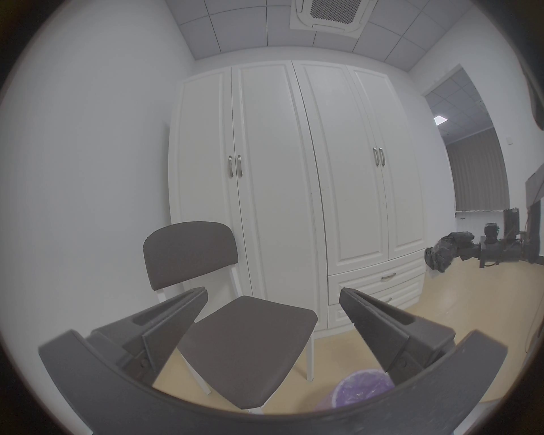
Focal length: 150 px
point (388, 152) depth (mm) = 692
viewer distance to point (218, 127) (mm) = 687
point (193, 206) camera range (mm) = 698
